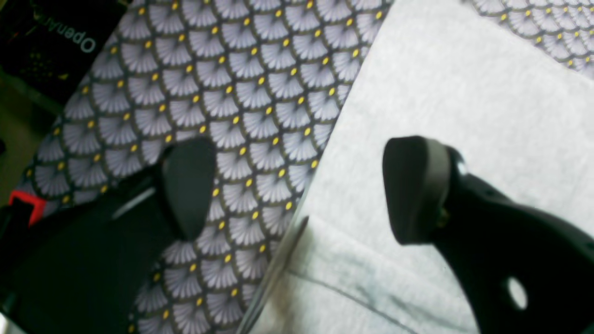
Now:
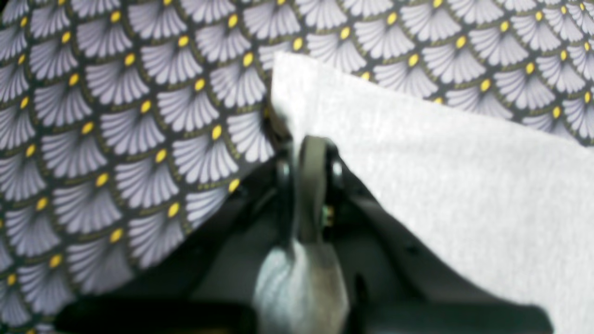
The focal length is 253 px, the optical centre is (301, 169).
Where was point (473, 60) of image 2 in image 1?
[477, 11]
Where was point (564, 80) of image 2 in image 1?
[524, 27]
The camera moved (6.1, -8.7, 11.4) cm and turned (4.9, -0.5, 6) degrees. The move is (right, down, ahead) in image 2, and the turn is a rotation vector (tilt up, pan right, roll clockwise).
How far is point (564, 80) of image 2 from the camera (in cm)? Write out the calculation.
In image 1: (524, 27)
Lens distortion: too large to triangulate
Depth ≈ 12.3 cm
